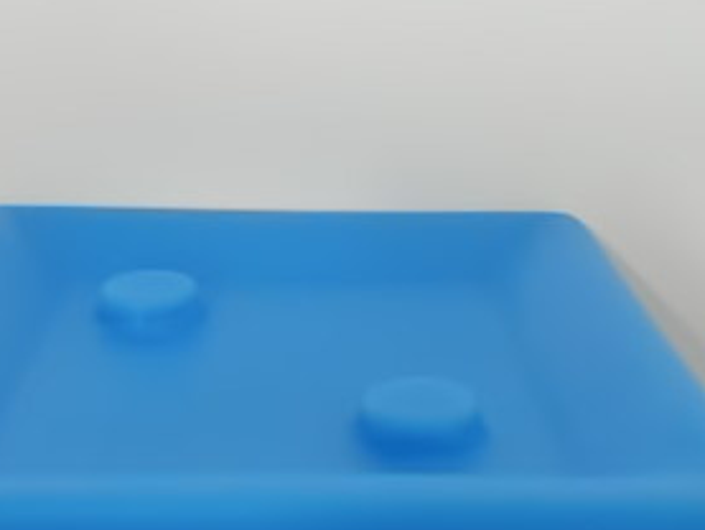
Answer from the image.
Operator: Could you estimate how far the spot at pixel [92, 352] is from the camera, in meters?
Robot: about 0.084 m
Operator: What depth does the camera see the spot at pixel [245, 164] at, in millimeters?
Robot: about 107 mm
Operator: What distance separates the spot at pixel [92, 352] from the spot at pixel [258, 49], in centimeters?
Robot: about 3.2 cm
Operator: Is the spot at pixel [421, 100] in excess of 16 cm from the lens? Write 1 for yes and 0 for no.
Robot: 0
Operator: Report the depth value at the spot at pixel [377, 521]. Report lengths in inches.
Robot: about 2.7 in
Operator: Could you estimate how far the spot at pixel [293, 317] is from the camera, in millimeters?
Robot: about 92 mm
